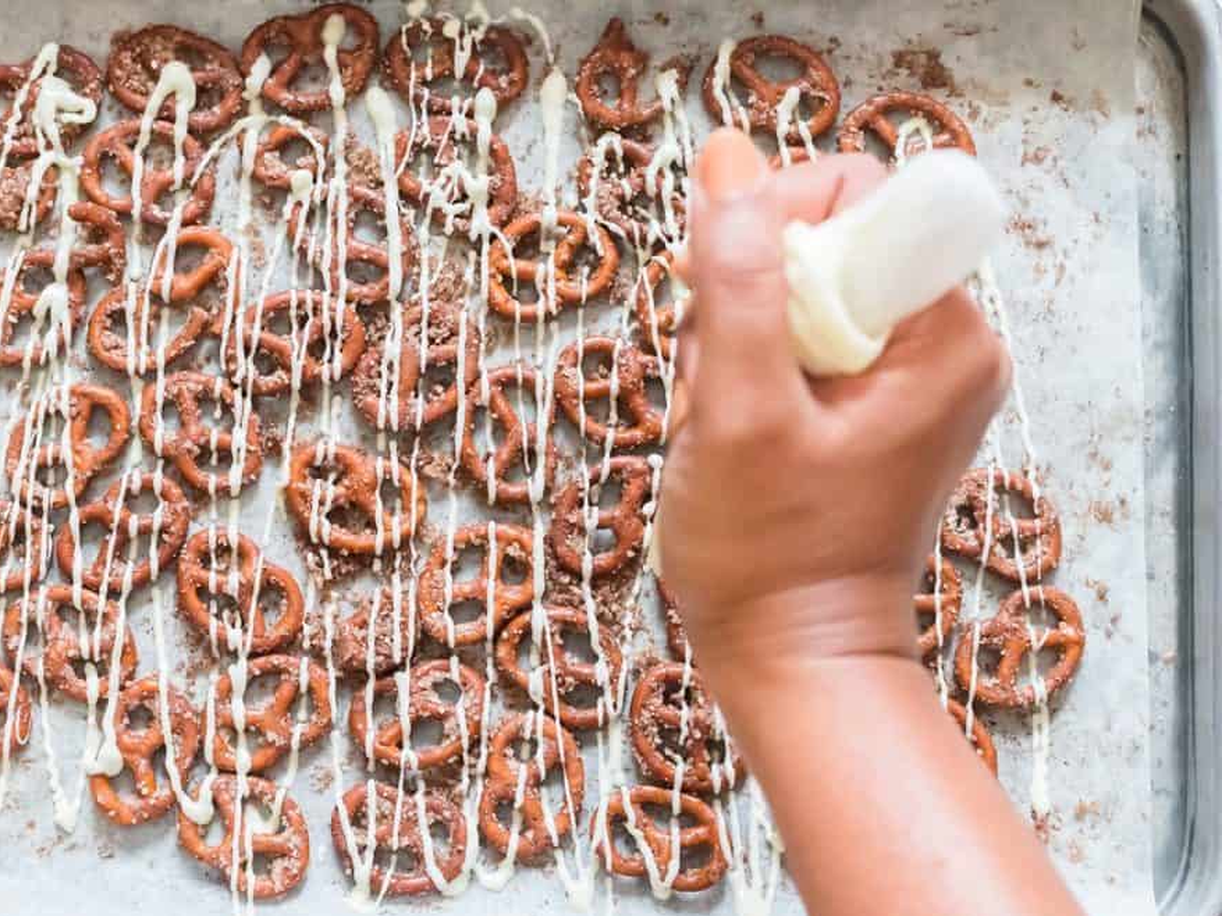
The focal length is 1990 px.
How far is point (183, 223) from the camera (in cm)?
62.0
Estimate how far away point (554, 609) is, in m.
0.611
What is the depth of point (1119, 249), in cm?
62.2
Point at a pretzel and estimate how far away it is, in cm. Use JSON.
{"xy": [454, 64], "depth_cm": 62.4}
